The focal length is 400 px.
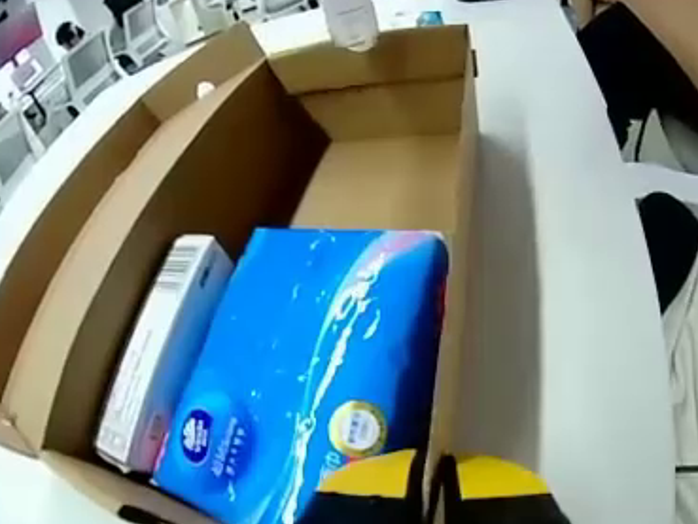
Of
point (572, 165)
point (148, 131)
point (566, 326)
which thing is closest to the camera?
point (566, 326)

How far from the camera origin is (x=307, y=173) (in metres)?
0.313

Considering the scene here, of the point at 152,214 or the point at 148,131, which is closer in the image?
the point at 152,214

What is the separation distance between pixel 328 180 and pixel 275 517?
236 mm

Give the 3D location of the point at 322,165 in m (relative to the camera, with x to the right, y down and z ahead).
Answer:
(-0.023, -0.077, 0.313)

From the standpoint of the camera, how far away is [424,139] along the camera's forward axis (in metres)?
0.297

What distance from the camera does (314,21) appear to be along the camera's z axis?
0.613 m

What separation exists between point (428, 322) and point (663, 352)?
129 millimetres

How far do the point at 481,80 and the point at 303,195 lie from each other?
20.8cm

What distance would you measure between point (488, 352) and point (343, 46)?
0.632 ft

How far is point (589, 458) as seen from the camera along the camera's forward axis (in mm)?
138

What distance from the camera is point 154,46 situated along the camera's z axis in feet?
10.050

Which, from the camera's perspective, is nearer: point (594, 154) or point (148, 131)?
point (594, 154)

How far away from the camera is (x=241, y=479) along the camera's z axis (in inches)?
4.90

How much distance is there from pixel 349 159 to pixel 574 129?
0.182m

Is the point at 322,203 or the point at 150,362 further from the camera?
the point at 322,203

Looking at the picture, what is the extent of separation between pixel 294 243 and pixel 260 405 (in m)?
0.077

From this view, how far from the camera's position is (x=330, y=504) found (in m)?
0.082

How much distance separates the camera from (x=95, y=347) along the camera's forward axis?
0.513 feet

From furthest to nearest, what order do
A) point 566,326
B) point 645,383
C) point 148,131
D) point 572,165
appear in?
point 148,131 > point 572,165 > point 566,326 > point 645,383

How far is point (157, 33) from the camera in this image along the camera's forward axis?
10.043 feet

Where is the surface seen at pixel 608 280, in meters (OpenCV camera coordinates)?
(0.142, 0.009, 0.187)

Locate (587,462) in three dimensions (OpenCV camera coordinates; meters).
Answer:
(0.103, 0.090, 0.137)
